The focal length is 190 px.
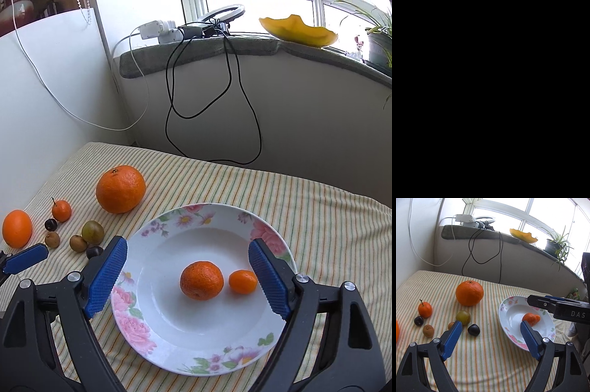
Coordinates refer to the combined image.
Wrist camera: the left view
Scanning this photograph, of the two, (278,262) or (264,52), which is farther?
(264,52)

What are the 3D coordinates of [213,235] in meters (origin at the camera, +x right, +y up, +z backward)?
(0.019, -0.043, -0.202)

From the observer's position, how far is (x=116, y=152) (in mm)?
368

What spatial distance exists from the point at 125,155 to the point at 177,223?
22.3 centimetres

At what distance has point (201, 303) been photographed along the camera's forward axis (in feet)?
0.54

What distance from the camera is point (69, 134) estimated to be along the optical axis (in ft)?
1.24

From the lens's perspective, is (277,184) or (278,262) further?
(277,184)

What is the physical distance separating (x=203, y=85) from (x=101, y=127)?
0.32 meters

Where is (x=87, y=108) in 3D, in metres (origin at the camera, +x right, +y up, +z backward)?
(-0.295, 0.240, -0.403)

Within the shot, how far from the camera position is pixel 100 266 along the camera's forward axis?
75 mm

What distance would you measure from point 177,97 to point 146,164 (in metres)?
0.22

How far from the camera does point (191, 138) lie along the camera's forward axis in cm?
50.0

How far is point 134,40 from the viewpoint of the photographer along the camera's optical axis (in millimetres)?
384

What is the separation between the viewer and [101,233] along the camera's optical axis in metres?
0.22

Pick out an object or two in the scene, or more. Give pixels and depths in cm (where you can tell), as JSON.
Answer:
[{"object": "smaller mandarin", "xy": [242, 282], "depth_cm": 15.6}, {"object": "floral white plate", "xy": [155, 318], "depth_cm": 14.9}, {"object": "white wall", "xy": [19, 127]}, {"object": "yellow dish", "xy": [299, 28]}, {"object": "tangerine", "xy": [201, 281], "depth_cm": 14.5}]

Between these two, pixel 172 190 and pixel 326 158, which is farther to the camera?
pixel 326 158

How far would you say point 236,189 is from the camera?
26.0 cm

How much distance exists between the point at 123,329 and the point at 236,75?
448 millimetres
